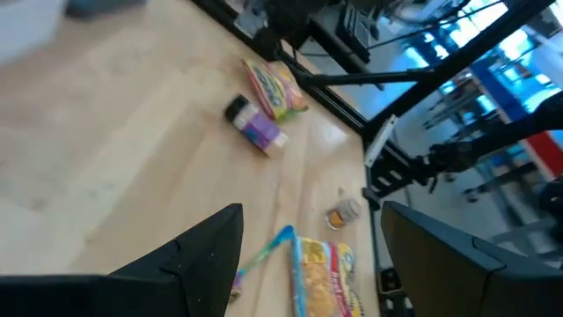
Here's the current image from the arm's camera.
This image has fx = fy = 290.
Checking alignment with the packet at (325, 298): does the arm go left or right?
right
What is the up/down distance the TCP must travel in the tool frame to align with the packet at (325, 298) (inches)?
down by 9.0 inches
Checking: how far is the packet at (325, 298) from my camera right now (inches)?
14.1 inches
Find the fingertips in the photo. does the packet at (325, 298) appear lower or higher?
lower
